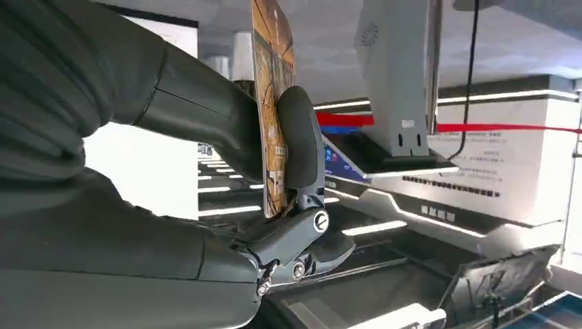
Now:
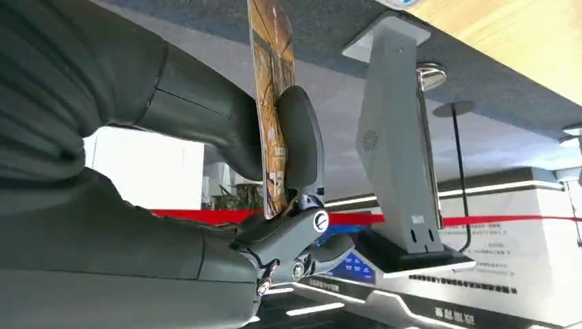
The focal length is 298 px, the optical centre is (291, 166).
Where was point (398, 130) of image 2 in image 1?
[401, 25]
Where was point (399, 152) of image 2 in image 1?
[398, 51]
